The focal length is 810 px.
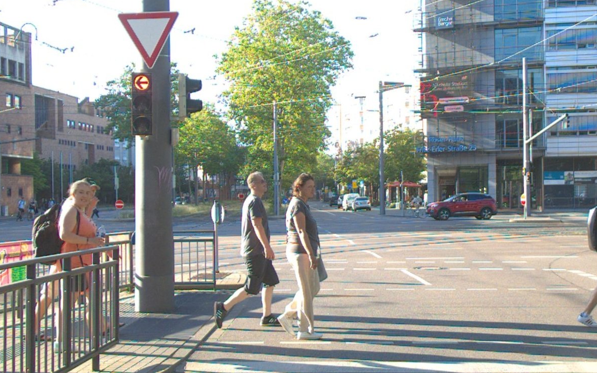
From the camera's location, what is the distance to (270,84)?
7191 cm

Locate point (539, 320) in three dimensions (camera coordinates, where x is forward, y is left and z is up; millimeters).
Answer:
(10057, -3026, -1611)

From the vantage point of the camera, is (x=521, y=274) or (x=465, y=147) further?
(x=465, y=147)

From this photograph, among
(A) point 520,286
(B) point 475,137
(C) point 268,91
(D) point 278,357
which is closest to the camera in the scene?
(D) point 278,357

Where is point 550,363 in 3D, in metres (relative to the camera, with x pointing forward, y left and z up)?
(7.43, -2.35, -1.58)

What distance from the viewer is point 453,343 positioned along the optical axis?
8.69 meters

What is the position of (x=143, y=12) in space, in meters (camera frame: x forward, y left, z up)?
(11.26, 2.09, 2.25)

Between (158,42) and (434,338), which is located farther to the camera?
(158,42)

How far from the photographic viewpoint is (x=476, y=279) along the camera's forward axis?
602 inches

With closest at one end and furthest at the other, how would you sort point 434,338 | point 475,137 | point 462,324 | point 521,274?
point 434,338, point 462,324, point 521,274, point 475,137

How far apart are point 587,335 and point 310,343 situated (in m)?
3.12

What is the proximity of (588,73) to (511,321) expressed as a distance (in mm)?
57024

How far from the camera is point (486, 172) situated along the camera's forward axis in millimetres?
73248

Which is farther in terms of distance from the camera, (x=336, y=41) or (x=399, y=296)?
(x=336, y=41)

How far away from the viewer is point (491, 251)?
22302mm

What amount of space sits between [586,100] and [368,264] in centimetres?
4920

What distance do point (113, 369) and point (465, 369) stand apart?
3097mm

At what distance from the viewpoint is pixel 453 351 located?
26.7 ft

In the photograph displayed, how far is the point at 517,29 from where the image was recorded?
215 ft

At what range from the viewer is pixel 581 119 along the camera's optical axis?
62614 millimetres

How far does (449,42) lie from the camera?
67.4 m

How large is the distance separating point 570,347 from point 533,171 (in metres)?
55.5

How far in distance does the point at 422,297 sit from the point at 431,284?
2.11 metres
